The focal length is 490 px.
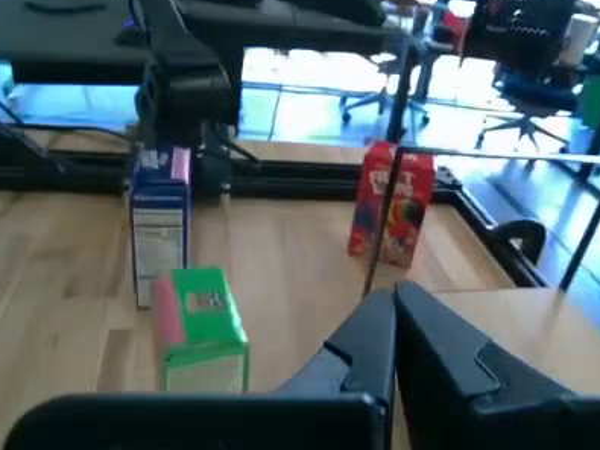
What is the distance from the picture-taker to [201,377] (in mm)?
250

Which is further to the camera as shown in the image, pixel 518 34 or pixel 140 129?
pixel 518 34

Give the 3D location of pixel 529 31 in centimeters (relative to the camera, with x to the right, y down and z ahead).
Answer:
(105.7, -89.4, 215.1)

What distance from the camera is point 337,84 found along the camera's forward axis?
3.521 meters

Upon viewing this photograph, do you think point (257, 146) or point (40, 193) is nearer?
point (40, 193)

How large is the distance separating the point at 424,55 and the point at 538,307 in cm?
240.6

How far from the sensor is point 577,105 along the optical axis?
325.2cm

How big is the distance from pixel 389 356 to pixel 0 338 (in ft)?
1.335

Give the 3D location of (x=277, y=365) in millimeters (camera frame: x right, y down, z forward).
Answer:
(-17, 112, 398)

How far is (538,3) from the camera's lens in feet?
6.822

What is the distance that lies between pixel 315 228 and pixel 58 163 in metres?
0.299

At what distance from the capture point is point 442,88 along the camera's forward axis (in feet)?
11.595

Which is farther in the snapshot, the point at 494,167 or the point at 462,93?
the point at 462,93

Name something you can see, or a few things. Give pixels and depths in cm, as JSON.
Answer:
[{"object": "blue-and-white box", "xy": [160, 213], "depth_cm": 38.6}, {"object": "green cardboard box", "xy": [204, 332], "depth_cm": 25.1}]

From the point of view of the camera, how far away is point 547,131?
137.16 inches

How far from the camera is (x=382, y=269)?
1.711 feet

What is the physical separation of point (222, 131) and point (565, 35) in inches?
88.20

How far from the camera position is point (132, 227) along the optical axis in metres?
0.391
